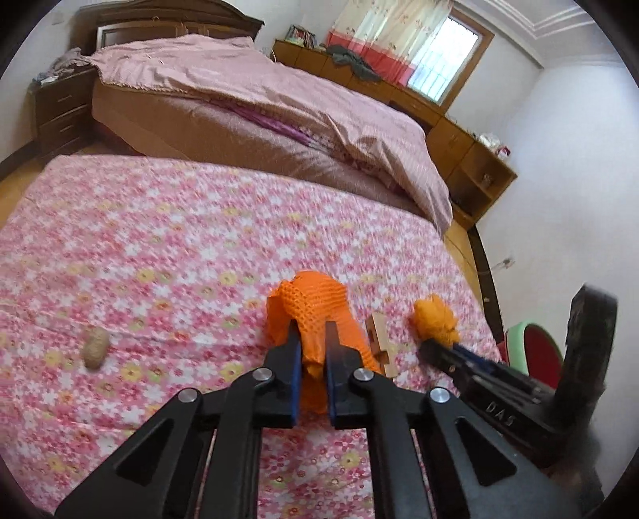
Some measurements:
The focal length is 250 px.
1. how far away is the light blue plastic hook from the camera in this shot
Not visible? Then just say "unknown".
unknown
2. Does this frame include the small wooden block?
yes
3. Quick one: depth of the spot at (x=409, y=420)?
I'd say 65 mm.
4. Taking 400 mm as the threshold, is the floral tablecloth at (x=179, y=239) beyond it from the camera? Not visible? Then just say "unknown".
no
